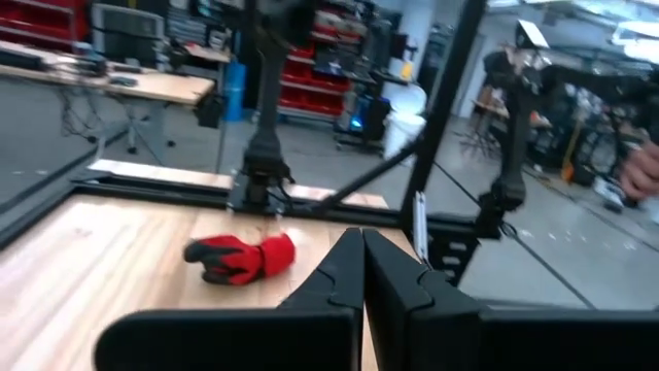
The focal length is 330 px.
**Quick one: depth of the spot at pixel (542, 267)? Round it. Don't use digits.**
two hundred fifty-eight centimetres

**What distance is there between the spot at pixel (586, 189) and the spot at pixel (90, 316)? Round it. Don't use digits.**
six hundred ten centimetres

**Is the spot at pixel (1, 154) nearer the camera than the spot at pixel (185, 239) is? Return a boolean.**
false

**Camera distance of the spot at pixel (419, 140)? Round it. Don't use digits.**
seventy-four centimetres

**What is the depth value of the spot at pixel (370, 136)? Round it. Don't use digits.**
four hundred thirty-two centimetres

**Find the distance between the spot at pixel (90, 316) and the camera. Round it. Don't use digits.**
forty-three centimetres

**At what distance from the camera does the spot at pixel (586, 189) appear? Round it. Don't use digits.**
four hundred ninety-three centimetres

